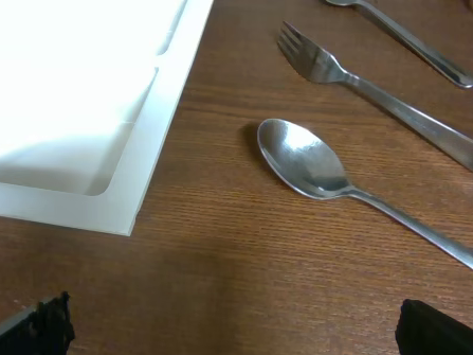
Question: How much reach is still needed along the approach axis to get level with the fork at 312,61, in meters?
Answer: ~0.215 m

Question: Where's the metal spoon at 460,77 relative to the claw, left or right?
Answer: right

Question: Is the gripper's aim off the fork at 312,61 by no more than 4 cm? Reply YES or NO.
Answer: NO

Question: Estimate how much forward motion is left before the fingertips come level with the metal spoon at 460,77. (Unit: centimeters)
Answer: ~20.6 cm

